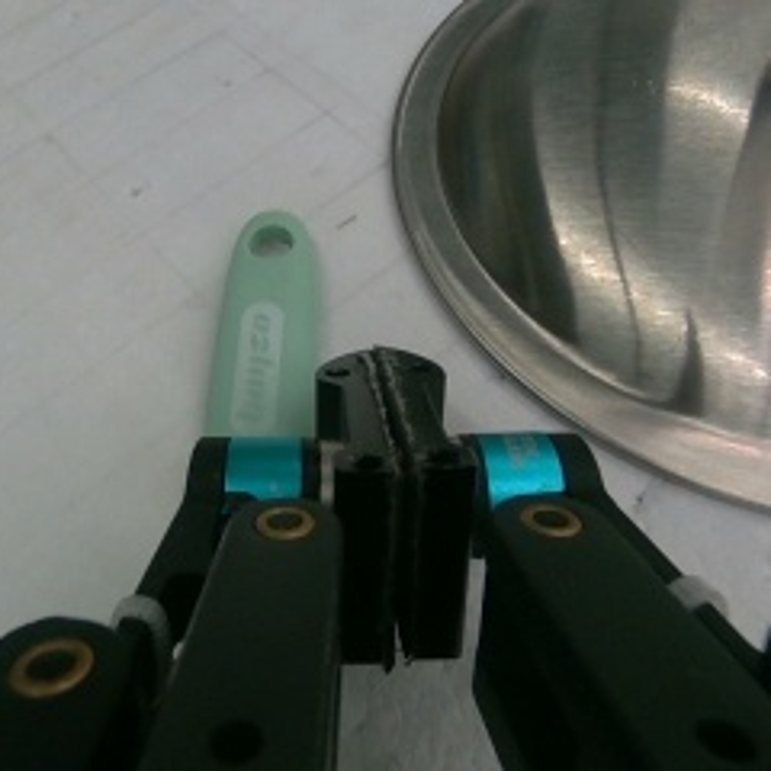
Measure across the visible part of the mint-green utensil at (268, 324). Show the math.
Actual span ≈ 1.7 cm
Edge pixels: (220, 321), (320, 328)
Apparent span = √((320 - 220)² + (328 - 321)²) = 100 px
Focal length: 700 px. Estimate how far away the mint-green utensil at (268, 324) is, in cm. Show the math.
Depth = focal length · actual span / apparent span = 700 · 1.7 / 100 = 11.9 cm
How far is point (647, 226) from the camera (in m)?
0.117
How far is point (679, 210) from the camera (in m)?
0.117
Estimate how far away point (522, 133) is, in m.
0.132
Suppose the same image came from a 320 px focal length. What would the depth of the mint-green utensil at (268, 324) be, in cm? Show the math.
Depth = focal length · actual span / apparent span = 320 · 1.7 / 100 = 5.4 cm
